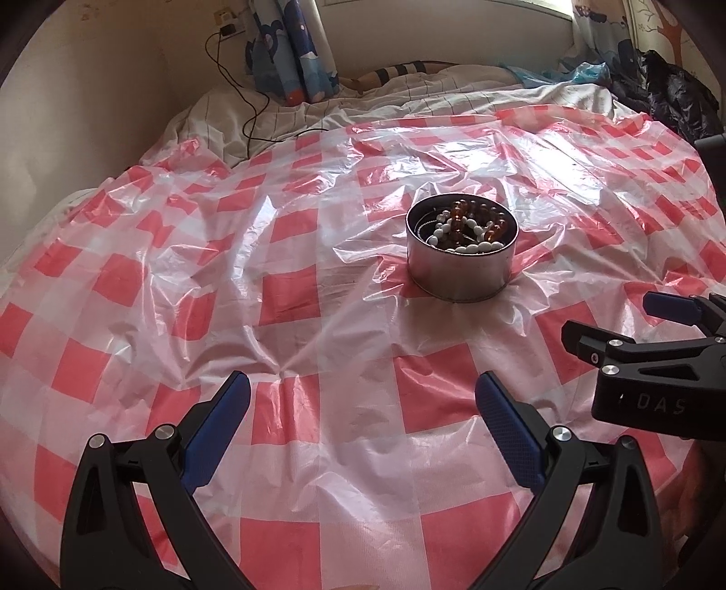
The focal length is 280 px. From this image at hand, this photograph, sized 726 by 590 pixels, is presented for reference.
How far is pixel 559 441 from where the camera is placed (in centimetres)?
5.3

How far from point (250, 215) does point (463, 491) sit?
0.376 metres

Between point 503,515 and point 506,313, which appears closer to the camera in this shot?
point 503,515

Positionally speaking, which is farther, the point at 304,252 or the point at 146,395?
the point at 304,252

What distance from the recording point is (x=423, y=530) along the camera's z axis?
0.354 ft

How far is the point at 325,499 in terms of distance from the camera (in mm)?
131

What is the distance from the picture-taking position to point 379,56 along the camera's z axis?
2.397ft

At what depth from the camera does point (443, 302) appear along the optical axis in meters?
0.219

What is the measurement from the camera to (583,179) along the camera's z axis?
0.907 ft

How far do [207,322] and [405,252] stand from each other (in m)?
0.206

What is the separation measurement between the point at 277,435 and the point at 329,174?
1.231 feet

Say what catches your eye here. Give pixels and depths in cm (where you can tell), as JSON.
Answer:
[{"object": "red-and-white checked plastic sheet", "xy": [291, 291], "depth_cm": 25.1}, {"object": "black cable", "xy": [236, 91]}, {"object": "white bead string", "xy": [472, 248]}, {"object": "round metal tin", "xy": [461, 277], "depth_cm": 20.4}, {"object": "blue curtain", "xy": [291, 55]}]

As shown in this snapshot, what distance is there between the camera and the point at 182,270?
0.945 ft

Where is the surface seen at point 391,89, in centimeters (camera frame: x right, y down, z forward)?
(9.5, -64.3, 69.6)

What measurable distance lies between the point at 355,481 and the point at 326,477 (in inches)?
0.71

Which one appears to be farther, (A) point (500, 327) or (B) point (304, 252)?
(B) point (304, 252)

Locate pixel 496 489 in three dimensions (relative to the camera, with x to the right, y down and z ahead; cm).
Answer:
(7.8, 11.1, 11.8)

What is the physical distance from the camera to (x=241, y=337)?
0.756 feet
